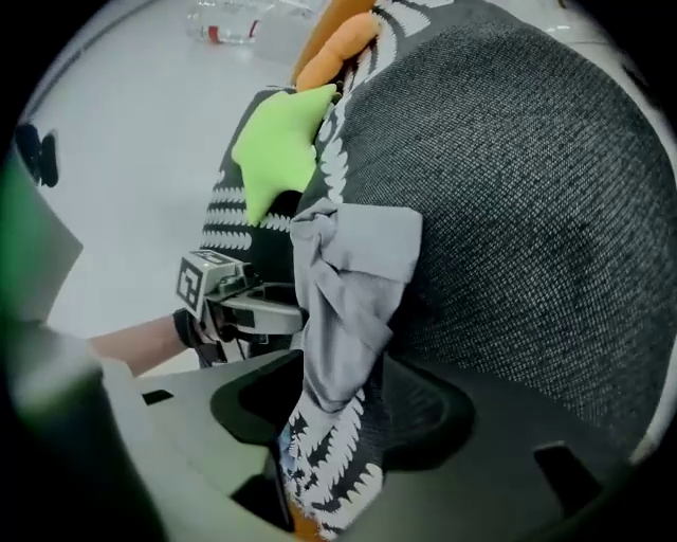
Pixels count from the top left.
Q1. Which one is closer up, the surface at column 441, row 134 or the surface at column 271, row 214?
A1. surface at column 441, row 134

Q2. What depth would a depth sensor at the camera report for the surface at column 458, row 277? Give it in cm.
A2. 8.0

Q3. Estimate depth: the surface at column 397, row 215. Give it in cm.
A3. 10.2

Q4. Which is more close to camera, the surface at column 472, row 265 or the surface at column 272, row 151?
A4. surface at column 472, row 265

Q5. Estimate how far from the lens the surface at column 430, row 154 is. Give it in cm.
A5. 8.8

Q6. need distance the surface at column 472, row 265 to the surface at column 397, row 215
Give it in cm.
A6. 5.6

